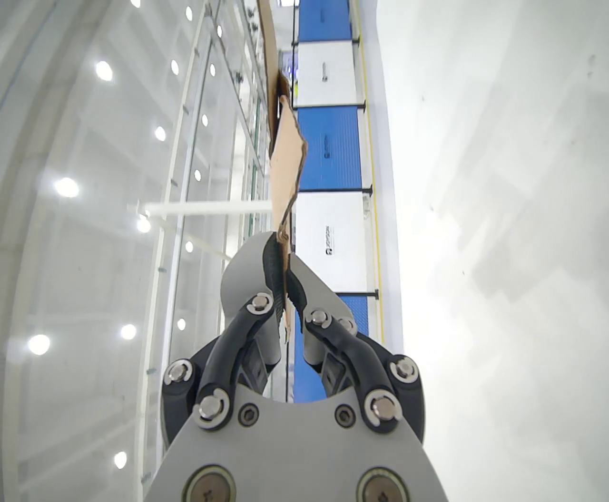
- At what distance from the camera does the surface at (401, 139) appear (centimeters)?
- approximately 42.7 centimeters
- Tell me how far into the scene the surface at (424, 203) sits, measured from the camera. Use centimeters.
- approximately 34.8 centimeters
- Which of the surface at (389, 29) or the surface at (533, 173) is the shorter distance from the camera?
- the surface at (533, 173)
- Identify whichever of the surface at (300, 379) and the surface at (451, 458) lies farther from the camera.
- the surface at (300, 379)
- What's the distance to the surface at (371, 226) from the camera position (centimeters)?
- approximately 285.3 centimeters
- what's the real distance the surface at (424, 203) to the surface at (401, 139)
Use centimeters.
- approximately 16.2 centimeters
- Let me check the distance from the surface at (371, 226) to the surface at (389, 29). Use centimeters.
- approximately 250.8 centimeters
